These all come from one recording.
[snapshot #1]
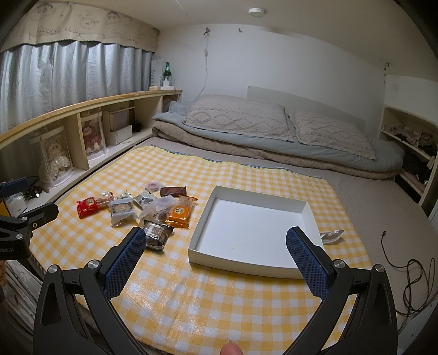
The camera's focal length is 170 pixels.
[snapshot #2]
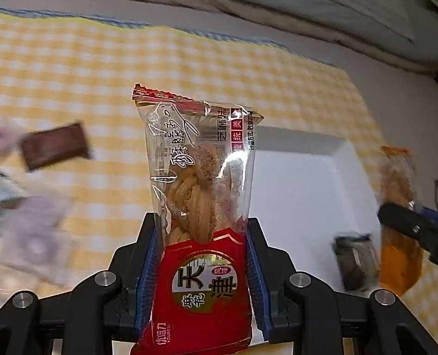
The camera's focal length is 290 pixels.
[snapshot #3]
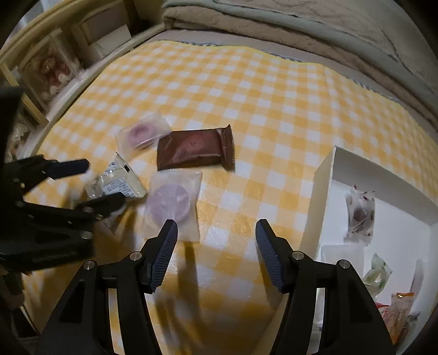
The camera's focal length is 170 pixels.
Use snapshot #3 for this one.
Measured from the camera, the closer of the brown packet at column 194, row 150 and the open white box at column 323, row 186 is the open white box.
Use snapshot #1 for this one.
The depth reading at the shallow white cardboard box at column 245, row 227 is forty-six centimetres.
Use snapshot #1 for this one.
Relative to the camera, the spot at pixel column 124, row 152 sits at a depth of eighty-one centimetres.
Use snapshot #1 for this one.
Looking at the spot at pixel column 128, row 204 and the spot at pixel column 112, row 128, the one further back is the spot at pixel column 112, row 128.
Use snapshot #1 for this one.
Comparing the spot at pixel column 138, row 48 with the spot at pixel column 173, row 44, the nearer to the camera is the spot at pixel column 138, row 48.
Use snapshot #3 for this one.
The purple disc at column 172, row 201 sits sixteen centimetres from the camera.
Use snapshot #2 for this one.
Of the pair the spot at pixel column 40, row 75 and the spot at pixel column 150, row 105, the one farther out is the spot at pixel column 40, row 75.
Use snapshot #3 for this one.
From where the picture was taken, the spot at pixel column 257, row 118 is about twenty-one centimetres away.
